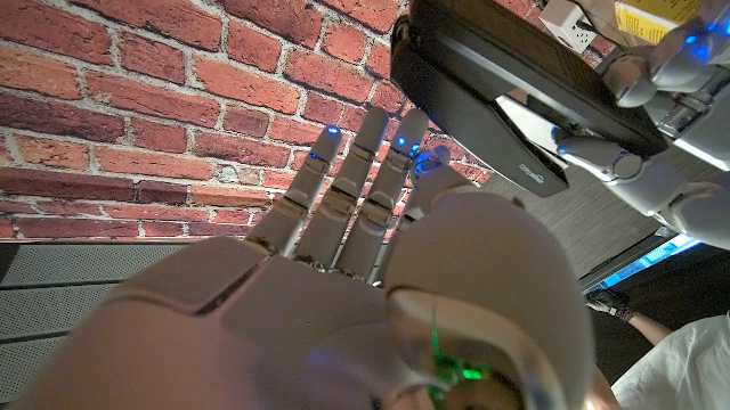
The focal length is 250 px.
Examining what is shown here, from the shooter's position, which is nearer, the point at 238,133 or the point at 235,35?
the point at 235,35

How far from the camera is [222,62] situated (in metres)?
0.451

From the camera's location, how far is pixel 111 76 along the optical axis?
412mm

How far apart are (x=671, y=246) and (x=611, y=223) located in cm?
24.3

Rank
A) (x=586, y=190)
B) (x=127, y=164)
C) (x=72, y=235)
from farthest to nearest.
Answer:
1. (x=586, y=190)
2. (x=72, y=235)
3. (x=127, y=164)

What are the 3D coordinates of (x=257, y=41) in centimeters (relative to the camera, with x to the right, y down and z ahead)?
(-19.9, -28.1, 44.8)

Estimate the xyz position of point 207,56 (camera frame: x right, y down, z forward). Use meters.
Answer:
(-0.281, -0.252, 0.438)

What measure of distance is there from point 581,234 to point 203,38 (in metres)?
1.835

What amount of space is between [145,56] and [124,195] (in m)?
0.302

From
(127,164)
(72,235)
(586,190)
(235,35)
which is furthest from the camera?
(586,190)

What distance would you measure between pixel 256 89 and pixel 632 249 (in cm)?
185.4

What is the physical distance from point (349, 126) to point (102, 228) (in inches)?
24.47

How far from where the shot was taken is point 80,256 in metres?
0.943

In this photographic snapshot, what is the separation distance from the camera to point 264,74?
48.9 cm

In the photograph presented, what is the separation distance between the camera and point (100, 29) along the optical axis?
0.372 metres

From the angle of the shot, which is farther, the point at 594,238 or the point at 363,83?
the point at 594,238

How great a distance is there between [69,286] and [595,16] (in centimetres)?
184.5

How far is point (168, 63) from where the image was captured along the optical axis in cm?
42.5

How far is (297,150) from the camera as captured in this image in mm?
629

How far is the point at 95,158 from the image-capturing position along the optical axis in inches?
19.19

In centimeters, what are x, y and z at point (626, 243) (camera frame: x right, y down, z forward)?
(136.1, 14.5, 134.2)

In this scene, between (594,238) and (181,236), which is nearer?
(181,236)

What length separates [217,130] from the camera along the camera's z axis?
20.80 inches
